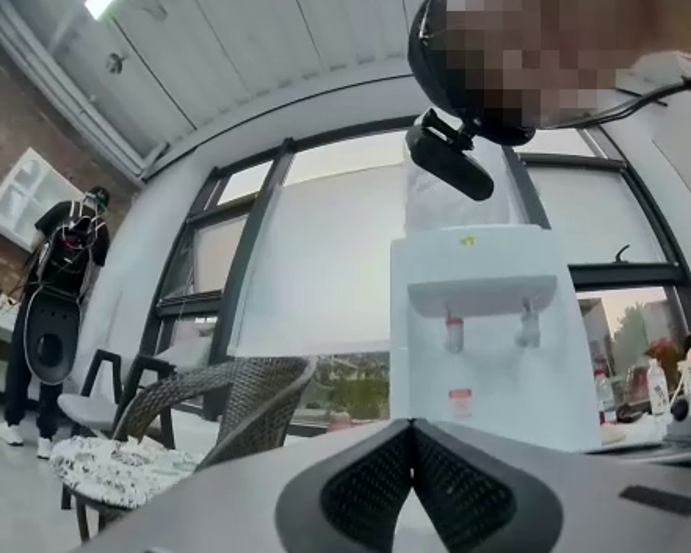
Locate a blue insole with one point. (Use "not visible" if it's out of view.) not visible
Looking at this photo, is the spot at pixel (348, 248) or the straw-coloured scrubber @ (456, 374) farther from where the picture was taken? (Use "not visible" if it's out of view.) not visible
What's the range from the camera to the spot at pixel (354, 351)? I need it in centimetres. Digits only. 103.4
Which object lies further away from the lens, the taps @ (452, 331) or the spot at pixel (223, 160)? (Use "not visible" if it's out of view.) spot at pixel (223, 160)
